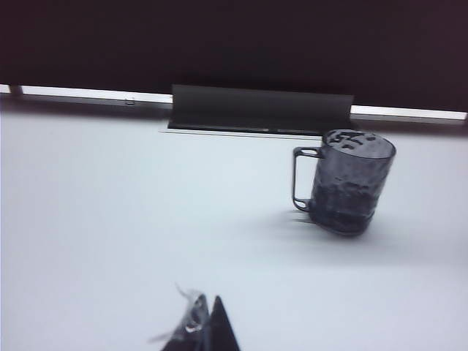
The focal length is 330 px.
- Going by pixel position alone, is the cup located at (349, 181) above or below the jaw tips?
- Above.
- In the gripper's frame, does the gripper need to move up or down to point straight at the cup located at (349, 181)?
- Down.
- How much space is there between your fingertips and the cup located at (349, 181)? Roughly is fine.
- 28 cm.
